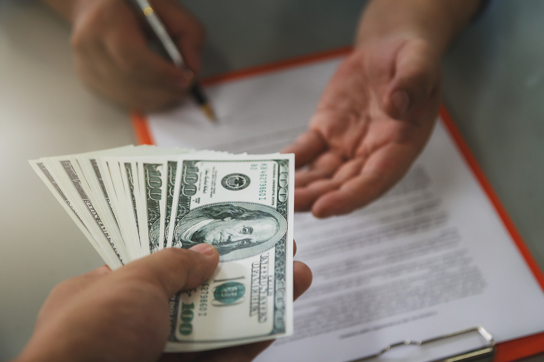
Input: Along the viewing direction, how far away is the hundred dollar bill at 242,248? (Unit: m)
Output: roughly 0.285m
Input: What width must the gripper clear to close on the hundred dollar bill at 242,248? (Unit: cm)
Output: roughly 6.9cm
